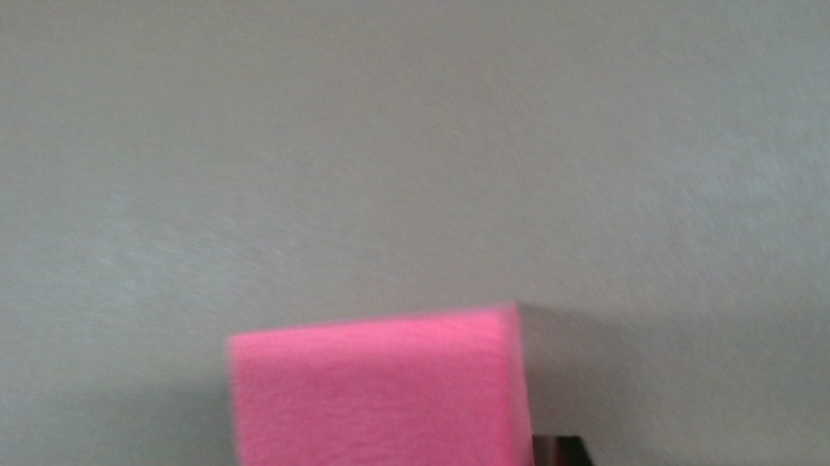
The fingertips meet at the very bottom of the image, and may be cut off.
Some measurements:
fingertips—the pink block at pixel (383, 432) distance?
47 millimetres

